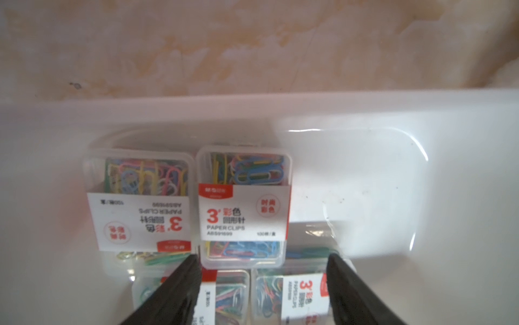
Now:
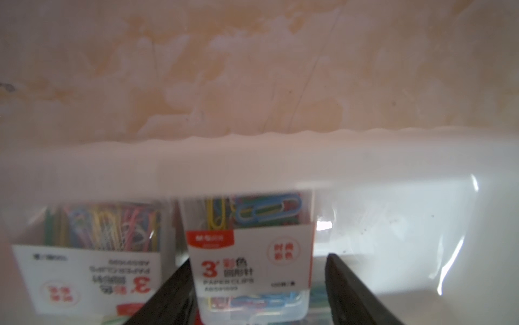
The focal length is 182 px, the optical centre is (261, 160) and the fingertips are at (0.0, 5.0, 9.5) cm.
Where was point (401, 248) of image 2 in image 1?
[373, 216]
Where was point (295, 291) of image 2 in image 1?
[275, 241]
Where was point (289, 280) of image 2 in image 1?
[271, 231]
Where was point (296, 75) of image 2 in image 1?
[284, 77]
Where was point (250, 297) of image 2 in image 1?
[241, 243]
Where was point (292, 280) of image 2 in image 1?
[273, 230]
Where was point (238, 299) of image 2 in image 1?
[232, 245]
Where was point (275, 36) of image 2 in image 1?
[269, 48]
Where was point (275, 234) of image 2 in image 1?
[262, 191]
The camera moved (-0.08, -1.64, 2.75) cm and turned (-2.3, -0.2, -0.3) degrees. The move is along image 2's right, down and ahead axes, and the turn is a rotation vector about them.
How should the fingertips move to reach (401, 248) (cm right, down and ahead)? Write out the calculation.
Match in image 1: (373, 216)
Lens distortion: small
With the camera's turn undone = (373, 216) rotated by (2.3, 0.2, 0.3) degrees = (372, 209)
Parallax in y = 209 - 248 = -39 px
Pixels from centre = 209 - 160 = 49 px
Depth = (focal length · move down - pixels from centre · move ahead) / parallax = (182 · (-1.64) - 49 · 2.75) / (-39) = (-298.48 - 134.75) / (-39) = -433.23 / (-39) = 11.1 cm
Right of the camera ≈ 8.5 cm
Down from the camera ≈ 5.0 cm
From the fingertips = (right, down, depth) - fingertips = (8.5, 5.0, 11.1) - (0.0, 5.0, 9.5) = (8.5, 0.0, 1.6) cm
Would closing now pinch that exact spot? no
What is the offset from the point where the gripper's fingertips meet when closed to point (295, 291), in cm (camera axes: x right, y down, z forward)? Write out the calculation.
Match in image 1: (275, 241)
Lens distortion: small
With the camera's turn undone = (275, 241) rotated by (2.3, 0.2, 0.3) degrees = (275, 232)
Parallax in y = 232 - 291 = -59 px
Pixels from centre = 232 - 160 = 72 px
Depth = (focal length · move down - pixels from centre · move ahead) / parallax = (182 · (-1.64) - 72 · 2.75) / (-59) = (-298.48 - 198) / (-59) = -496.48 / (-59) = 8.4 cm
Right of the camera ≈ 1.6 cm
Down from the camera ≈ 5.7 cm
From the fingertips = (right, down, depth) - fingertips = (1.6, 5.7, 8.4) - (0.0, 5.0, 9.5) = (1.6, 0.7, -1.1) cm
Would closing now pinch that exact spot? yes
